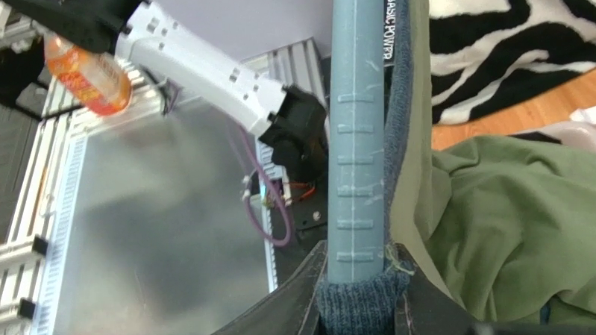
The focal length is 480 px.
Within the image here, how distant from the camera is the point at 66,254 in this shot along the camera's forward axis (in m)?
0.825

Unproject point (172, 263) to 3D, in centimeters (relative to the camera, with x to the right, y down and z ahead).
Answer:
(-18.3, 14.4, 73.5)

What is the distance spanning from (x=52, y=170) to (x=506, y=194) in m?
0.857

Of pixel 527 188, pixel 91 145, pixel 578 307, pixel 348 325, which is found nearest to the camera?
pixel 348 325

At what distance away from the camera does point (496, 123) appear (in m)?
0.679

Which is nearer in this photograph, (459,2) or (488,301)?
(488,301)

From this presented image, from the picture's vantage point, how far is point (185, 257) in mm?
734

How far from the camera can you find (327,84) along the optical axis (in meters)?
0.873

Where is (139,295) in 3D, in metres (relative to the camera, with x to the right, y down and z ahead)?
(-0.228, 0.187, 0.724)

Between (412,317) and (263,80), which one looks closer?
(412,317)

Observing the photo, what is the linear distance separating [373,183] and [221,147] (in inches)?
29.31

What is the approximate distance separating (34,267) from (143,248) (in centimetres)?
20.0

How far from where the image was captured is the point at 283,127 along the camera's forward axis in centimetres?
60.8

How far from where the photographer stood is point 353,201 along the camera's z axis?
11.4cm

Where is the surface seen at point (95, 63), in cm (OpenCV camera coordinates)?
(-35.7, -18.5, 92.0)

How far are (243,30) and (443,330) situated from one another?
2.979ft

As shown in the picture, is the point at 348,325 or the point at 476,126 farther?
the point at 476,126

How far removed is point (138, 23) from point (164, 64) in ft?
0.166

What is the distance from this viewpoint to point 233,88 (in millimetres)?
597

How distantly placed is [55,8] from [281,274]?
0.401 m

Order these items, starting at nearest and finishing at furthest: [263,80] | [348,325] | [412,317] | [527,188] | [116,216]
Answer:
[412,317], [348,325], [527,188], [263,80], [116,216]

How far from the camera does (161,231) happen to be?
0.781 meters

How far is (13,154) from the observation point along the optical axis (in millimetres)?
2421
